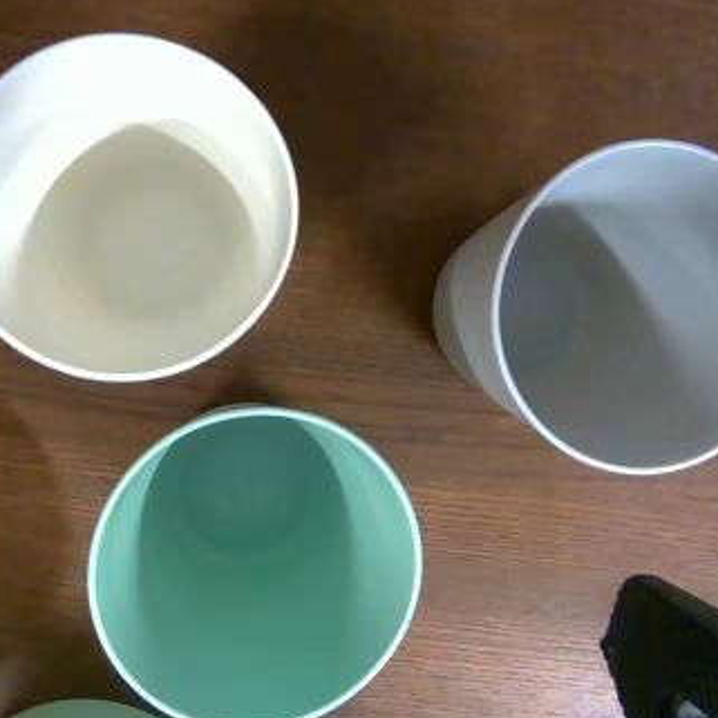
Q1. If the picture were gradually cropped from its right side, which of the green cup @ (x=256, y=553) or the white cup @ (x=618, y=307) would survive longer? Format: JSON
A1. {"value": "the green cup"}

Q2. If an outpainting tool extended the scene outward past the white cup @ (x=618, y=307), away from the green cup @ (x=256, y=553), which border would grow, right or left? Format: JSON
A2. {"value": "right"}

